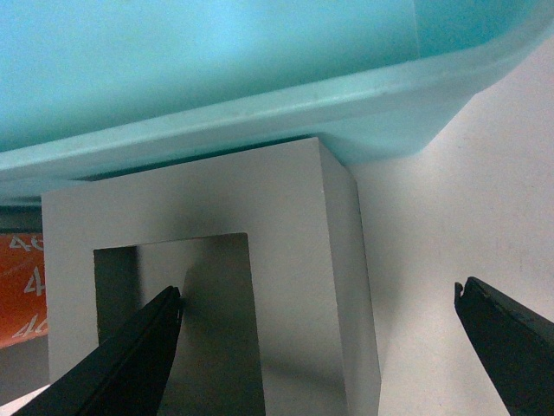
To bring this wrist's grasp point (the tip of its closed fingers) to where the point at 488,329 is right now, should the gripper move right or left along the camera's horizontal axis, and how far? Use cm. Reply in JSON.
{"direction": "right", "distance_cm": 4.6}

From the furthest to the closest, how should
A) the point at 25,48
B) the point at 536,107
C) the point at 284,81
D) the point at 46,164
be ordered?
the point at 25,48 → the point at 284,81 → the point at 536,107 → the point at 46,164

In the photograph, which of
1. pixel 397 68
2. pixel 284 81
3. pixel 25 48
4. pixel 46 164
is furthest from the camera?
pixel 25 48

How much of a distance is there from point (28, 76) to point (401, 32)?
234 mm

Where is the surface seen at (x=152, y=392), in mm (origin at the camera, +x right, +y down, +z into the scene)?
(-30, 43, 82)

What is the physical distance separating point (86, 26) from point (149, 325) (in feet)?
0.707

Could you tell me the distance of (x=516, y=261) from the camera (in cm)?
14.0

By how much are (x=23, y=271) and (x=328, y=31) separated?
167 mm

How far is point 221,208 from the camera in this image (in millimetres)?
90

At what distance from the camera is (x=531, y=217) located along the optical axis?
0.454 ft

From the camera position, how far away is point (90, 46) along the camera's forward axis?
0.695ft

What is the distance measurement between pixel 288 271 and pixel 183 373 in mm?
52

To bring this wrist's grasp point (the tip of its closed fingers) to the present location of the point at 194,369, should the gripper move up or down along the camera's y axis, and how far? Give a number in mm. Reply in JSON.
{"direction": "down", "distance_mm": 25}

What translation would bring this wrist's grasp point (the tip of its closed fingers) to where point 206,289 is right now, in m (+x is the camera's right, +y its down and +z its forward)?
(-0.029, 0.001, 0.004)

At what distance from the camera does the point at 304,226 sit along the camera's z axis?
82 mm

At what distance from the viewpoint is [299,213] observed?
8.2 cm

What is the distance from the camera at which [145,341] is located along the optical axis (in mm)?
78

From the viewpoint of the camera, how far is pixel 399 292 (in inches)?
6.04

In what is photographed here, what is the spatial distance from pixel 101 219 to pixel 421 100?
0.091 meters

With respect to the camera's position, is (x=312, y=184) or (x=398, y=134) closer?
(x=312, y=184)

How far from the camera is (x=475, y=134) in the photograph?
0.479 feet

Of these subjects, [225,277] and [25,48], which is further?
[25,48]

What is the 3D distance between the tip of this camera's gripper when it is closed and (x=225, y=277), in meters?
0.024

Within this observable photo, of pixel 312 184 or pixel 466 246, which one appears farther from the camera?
pixel 466 246

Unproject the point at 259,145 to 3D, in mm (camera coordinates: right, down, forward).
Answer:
(-5, -18, 92)

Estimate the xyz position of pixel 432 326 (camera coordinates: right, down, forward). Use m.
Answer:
(0.067, 0.050, 0.149)
